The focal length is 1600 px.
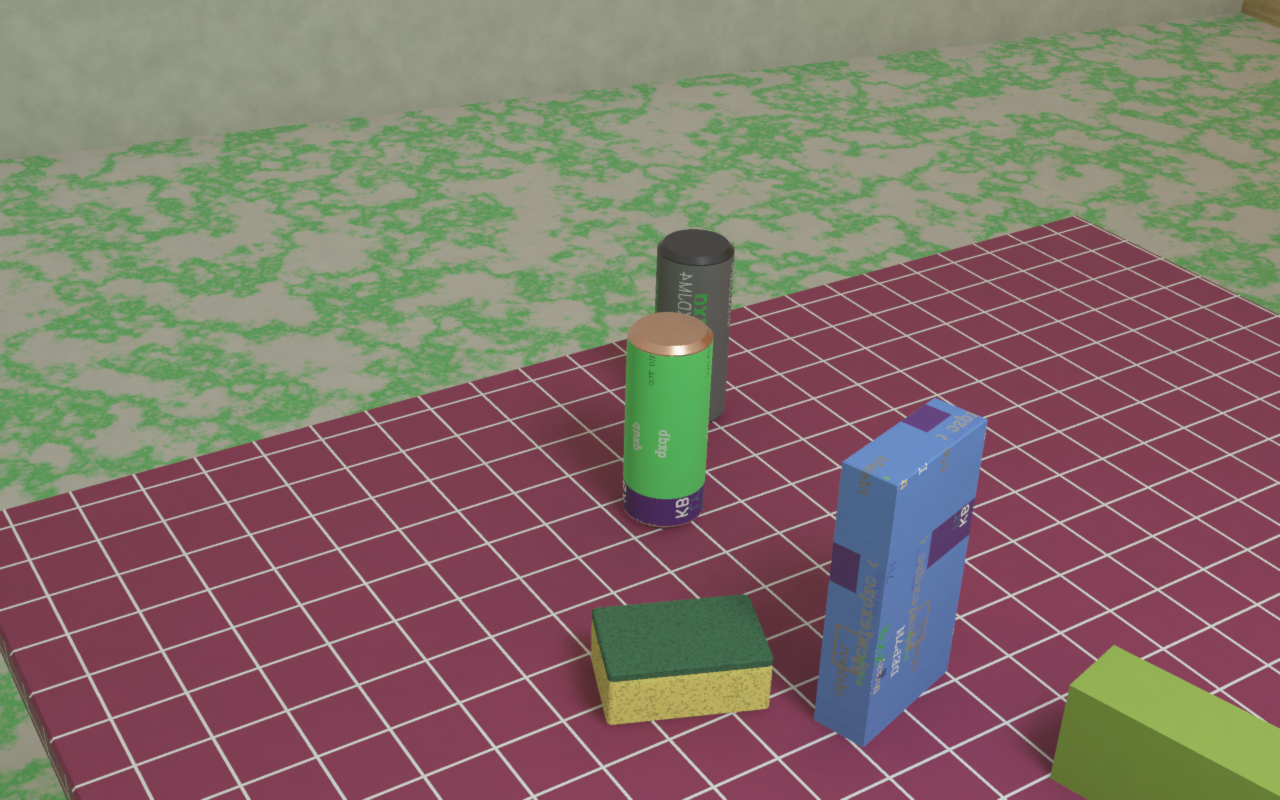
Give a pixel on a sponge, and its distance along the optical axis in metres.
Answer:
[680, 659], 0.864 metres

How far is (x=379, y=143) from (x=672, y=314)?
7.883 ft

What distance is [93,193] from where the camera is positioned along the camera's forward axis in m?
3.031

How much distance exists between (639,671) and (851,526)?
14.3cm

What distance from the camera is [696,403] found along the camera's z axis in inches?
38.93

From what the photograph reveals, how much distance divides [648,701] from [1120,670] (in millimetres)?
247

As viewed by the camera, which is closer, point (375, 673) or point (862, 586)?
point (862, 586)

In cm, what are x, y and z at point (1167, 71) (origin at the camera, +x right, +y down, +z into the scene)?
(126.2, -78.6, 383.5)

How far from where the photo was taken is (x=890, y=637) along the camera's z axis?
836 millimetres

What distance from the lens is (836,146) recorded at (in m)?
3.350

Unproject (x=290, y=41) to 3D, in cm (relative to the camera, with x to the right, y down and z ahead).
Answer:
(-71.5, -73.3, 327.8)

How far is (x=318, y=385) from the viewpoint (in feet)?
7.989

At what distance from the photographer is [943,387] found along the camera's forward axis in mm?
1203

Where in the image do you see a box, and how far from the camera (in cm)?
(897, 567), 81.1 cm

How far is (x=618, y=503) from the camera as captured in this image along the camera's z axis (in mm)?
1057

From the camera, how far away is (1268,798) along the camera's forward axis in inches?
29.73

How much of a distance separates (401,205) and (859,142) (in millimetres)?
992

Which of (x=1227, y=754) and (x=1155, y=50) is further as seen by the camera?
(x=1155, y=50)

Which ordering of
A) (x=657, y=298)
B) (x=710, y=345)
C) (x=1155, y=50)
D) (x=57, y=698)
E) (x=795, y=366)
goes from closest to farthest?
(x=57, y=698), (x=710, y=345), (x=657, y=298), (x=795, y=366), (x=1155, y=50)
